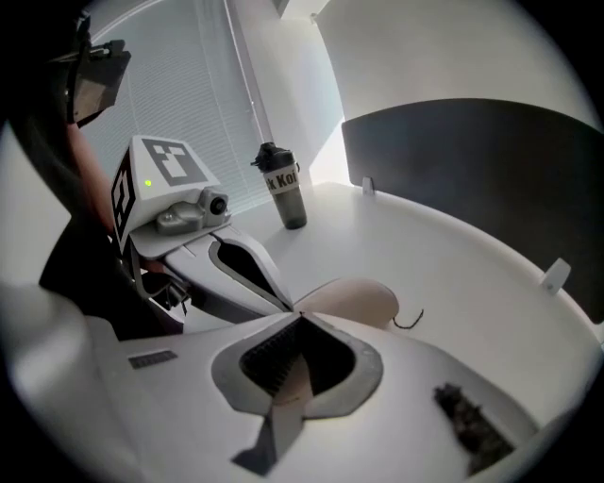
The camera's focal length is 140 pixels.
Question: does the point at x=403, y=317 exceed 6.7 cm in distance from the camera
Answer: Yep

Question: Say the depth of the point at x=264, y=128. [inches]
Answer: 22.5 in

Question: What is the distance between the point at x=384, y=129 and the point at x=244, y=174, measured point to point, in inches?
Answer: 24.5 in

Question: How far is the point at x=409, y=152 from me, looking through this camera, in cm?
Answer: 26.2 cm

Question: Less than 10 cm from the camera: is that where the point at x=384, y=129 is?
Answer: Nope

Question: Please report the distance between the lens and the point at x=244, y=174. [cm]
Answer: 64.8 cm

